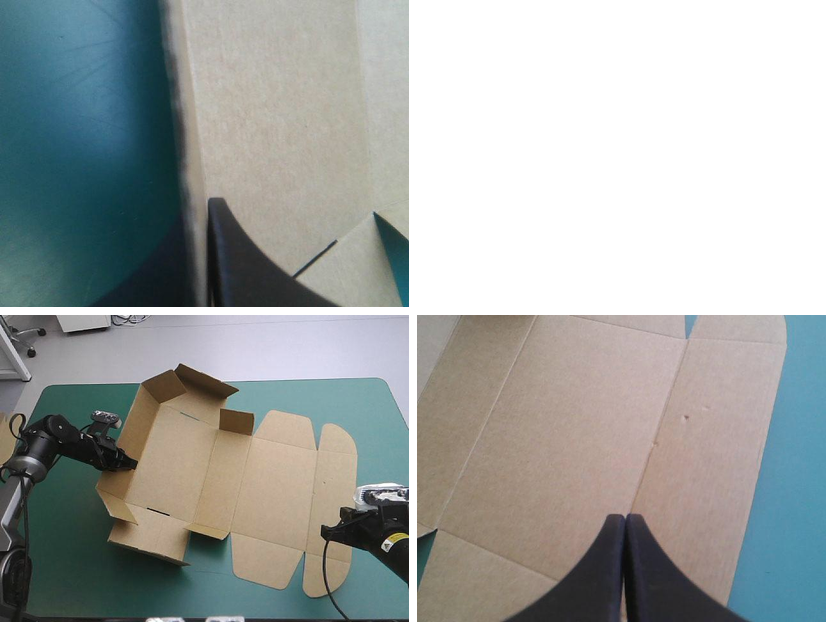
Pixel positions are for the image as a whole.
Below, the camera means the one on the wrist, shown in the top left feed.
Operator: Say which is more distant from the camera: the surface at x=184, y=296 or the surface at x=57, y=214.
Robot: The surface at x=57, y=214.
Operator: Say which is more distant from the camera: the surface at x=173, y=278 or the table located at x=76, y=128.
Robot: The table located at x=76, y=128.
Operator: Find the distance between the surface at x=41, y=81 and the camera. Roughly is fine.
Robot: Roughly 9 in.
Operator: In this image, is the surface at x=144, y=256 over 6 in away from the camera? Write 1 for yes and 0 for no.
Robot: 1
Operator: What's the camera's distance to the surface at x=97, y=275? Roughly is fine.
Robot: Roughly 9 in.
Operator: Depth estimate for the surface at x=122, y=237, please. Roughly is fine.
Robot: Roughly 9 in.
